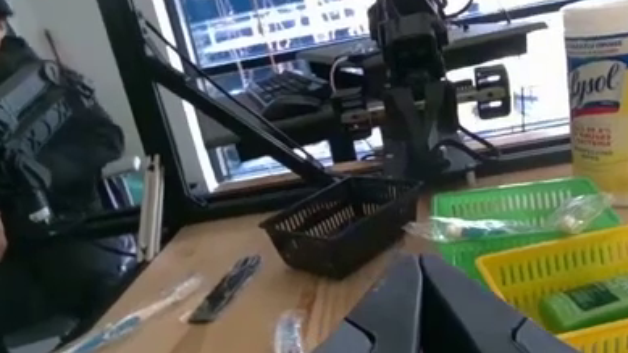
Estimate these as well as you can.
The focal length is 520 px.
Q1. Given 110 cm, is the spot at x=283, y=284 nearer the camera than that? Reply YES or NO.
A1. YES.

Q2. distance from camera to the spot at x=485, y=179 (cm)?
A2. 67.7 cm.

Q3. Estimate the distance from the camera to the green bottle at x=607, y=294. Use cm.
A3. 34.1 cm.

Q4. How far is the spot at x=75, y=231 from me, looking through this camera (cm)?
A4. 80.6 cm.

Q5. How far from the camera would you say the spot at x=302, y=120 is (cm)?
A5. 101.1 cm.

Q6. Give the depth of the spot at x=297, y=115 relative to the camera. Use cm.
A6. 102.9 cm.

Q7. Let me know the depth of the spot at x=299, y=13. Use cm.
A7. 325.0 cm.

Q8. Give the 3D distance separating the spot at x=297, y=115 and the green bottle at x=607, y=294. Use cm.
A8. 75.3 cm.

